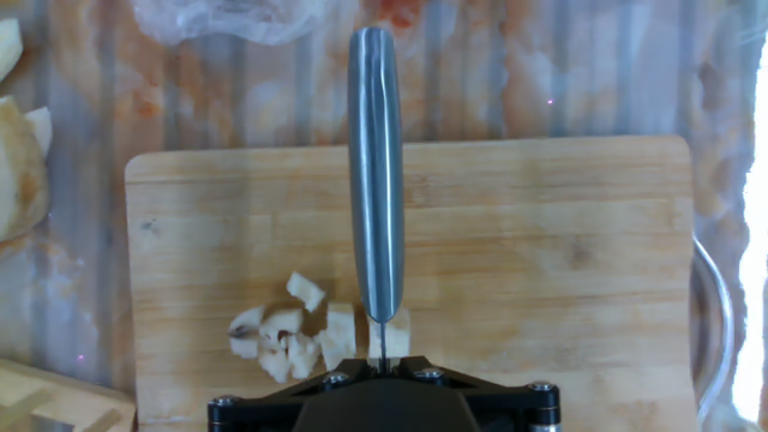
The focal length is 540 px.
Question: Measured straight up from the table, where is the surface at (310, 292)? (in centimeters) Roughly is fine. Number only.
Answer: 3

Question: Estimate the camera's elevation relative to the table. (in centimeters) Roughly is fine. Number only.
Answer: 34

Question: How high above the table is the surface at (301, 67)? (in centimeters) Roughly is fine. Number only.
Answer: 0

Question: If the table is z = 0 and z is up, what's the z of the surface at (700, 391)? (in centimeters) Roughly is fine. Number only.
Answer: 0

